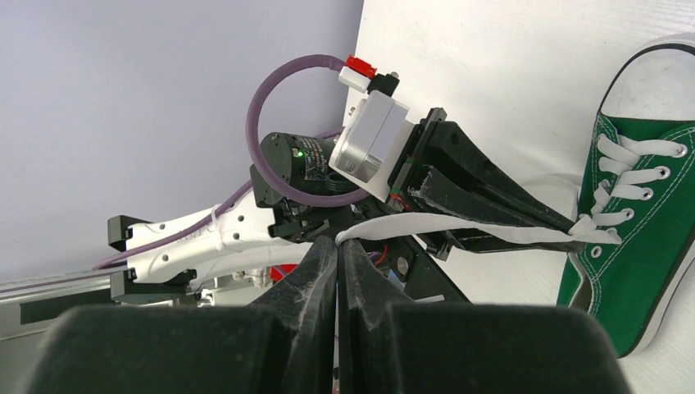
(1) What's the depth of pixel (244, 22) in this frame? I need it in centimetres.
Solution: around 63.8 cm
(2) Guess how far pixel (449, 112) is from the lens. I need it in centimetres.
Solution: around 47.9 cm
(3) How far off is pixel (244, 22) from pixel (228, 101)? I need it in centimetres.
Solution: around 15.1 cm
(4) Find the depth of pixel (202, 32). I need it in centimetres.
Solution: around 61.8 cm
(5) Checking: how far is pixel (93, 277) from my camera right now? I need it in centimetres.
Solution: around 74.0 cm
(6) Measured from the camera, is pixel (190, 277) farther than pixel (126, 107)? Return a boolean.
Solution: false
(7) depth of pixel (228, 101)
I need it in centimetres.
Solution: around 70.3 cm
